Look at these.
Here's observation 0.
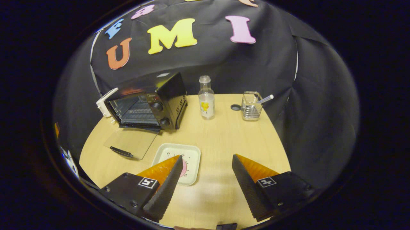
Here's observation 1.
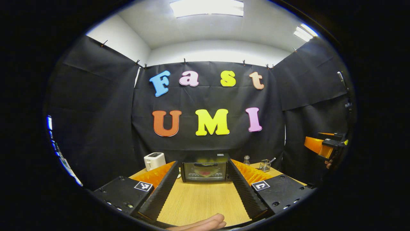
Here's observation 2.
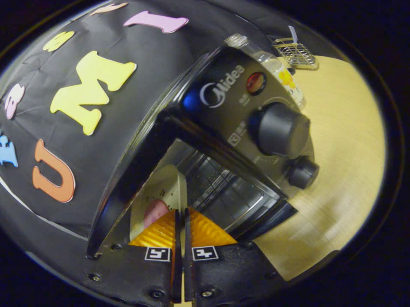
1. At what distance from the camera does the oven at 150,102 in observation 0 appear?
Somewhere near 11.9 inches.
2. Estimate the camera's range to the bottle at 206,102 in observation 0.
Around 15.4 inches.
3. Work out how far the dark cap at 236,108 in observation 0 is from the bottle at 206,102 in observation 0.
It comes to 7.6 inches.
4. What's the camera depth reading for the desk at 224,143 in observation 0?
I'd say 13.6 inches.
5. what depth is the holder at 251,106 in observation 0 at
It's 15.1 inches away.
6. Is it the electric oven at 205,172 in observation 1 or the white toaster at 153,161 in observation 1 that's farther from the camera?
The white toaster is more distant.
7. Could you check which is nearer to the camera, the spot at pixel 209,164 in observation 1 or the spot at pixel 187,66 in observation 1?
Should be the spot at pixel 209,164 in observation 1.
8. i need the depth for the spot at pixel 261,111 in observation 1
Maybe 39.0 inches.
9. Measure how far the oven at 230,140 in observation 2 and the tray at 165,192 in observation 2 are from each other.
Straight line: 5.0 inches.
